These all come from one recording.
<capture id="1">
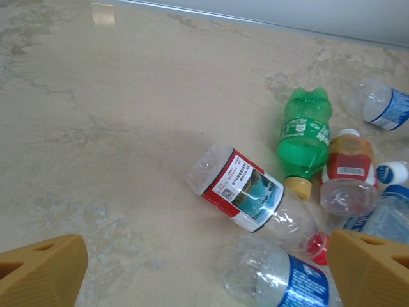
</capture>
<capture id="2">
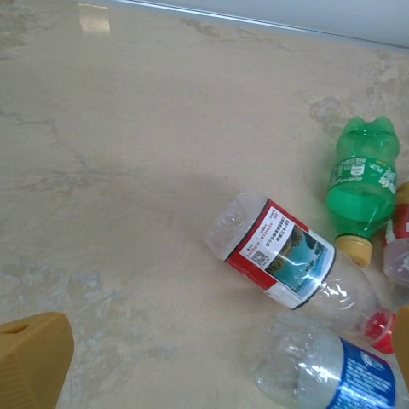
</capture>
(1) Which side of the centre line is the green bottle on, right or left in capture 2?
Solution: right
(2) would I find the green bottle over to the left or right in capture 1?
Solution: right
